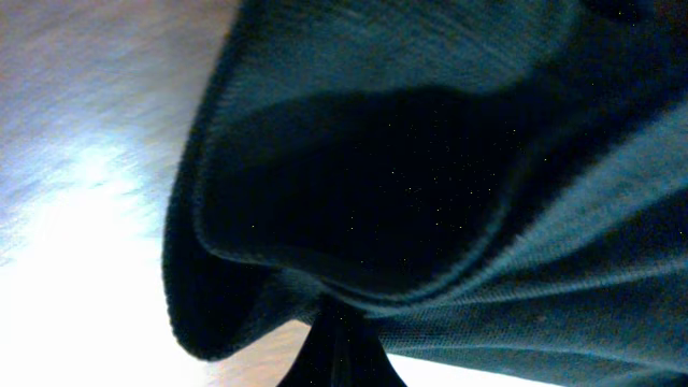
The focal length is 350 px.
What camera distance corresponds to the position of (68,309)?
88 millimetres

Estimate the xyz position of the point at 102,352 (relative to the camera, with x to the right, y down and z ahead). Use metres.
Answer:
(-0.071, 0.046, 0.101)

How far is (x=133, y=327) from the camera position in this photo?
0.317 feet

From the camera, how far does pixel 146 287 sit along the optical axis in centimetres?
8.8

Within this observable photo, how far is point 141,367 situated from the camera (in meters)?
0.109

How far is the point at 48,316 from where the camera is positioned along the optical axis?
0.289ft

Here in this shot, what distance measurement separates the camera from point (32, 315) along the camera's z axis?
87 millimetres

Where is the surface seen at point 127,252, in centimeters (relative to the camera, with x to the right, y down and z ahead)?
(-5.1, 1.3, 8.1)

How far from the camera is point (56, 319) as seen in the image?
8.9 centimetres

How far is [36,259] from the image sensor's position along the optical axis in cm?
7.7

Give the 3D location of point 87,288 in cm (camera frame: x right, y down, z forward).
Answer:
(-6.3, 2.3, 8.5)

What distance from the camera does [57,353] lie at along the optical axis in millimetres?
98

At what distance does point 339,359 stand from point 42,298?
7.5cm

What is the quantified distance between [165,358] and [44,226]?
0.057 m

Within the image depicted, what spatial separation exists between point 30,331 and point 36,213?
4.2cm
